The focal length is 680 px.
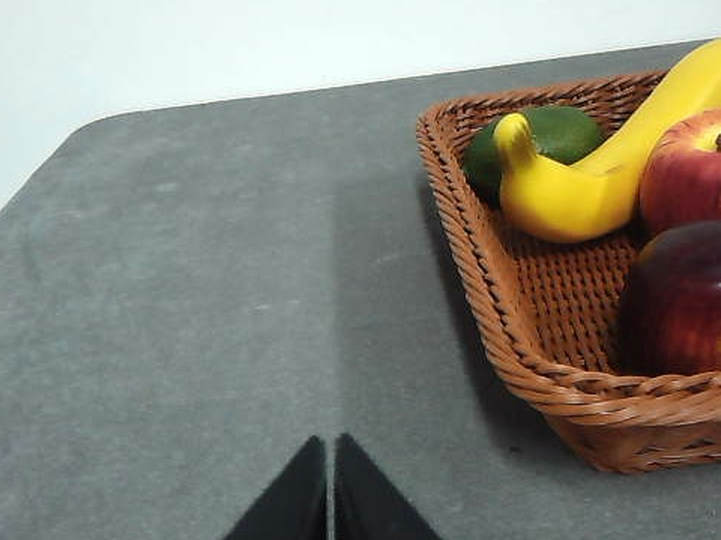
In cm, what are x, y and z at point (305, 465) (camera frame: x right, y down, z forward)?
(-0.9, 3.1, 10.8)

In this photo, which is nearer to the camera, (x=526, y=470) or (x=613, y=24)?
(x=526, y=470)

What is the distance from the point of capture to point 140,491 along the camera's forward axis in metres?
0.270

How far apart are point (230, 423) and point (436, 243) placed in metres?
0.178

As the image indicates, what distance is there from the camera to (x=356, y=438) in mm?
284

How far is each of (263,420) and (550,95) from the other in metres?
0.278

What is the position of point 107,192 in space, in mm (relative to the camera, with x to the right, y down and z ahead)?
(-202, -62, 539)

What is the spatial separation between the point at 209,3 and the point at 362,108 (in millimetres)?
183

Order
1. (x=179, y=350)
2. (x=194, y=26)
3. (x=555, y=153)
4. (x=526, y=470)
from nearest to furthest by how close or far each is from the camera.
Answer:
(x=526, y=470), (x=179, y=350), (x=555, y=153), (x=194, y=26)

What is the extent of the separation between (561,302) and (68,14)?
1.863 feet

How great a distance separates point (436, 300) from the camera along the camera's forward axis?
364 millimetres

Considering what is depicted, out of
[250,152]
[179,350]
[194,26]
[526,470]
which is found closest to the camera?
[526,470]

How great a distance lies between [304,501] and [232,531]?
0.038 ft

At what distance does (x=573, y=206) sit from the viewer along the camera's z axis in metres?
0.338

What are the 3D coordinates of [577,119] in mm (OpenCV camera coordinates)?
(124, -86, 400)

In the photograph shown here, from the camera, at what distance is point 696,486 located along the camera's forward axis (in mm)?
249

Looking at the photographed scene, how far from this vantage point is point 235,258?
0.427 metres

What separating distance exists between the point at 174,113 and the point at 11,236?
271 millimetres

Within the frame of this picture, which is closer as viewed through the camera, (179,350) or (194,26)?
(179,350)

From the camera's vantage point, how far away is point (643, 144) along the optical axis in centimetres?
36.4

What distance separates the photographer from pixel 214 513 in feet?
0.845

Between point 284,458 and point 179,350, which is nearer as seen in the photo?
point 284,458

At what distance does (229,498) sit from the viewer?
263 mm
